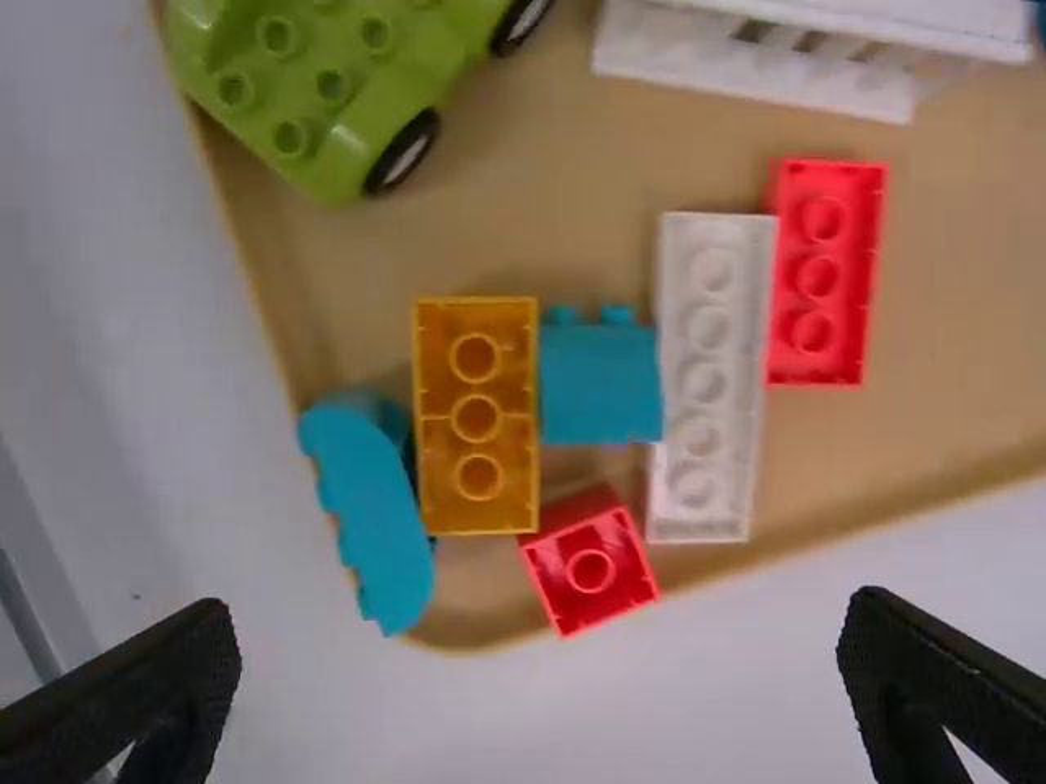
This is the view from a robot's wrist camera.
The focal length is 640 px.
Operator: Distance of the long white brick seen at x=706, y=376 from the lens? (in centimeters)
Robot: The long white brick seen at x=706, y=376 sits about 18.5 cm away.
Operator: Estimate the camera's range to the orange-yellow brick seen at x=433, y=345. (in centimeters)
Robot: Roughly 16.9 cm.
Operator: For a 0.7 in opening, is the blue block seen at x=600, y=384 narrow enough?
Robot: no
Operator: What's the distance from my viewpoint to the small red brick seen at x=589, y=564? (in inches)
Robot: I'd estimate 7.4 in.
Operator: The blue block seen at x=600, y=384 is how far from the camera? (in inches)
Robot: Maybe 6.5 in.
